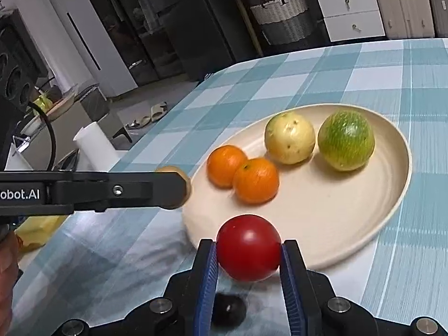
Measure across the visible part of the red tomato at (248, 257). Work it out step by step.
Real size ~ 2.8 cm
Endpoints: (248, 214), (248, 282)
Size in pixels = 282 - 214 = 68 px
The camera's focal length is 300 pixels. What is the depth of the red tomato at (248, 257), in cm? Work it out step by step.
Depth = focal length * real size / size in pixels = 300 * 2.8 / 68 = 12.4 cm
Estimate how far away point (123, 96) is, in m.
3.037
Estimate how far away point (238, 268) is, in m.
0.116
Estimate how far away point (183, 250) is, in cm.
25.3
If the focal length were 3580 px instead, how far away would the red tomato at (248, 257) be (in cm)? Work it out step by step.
Depth = focal length * real size / size in pixels = 3580 * 2.8 / 68 = 147.4 cm
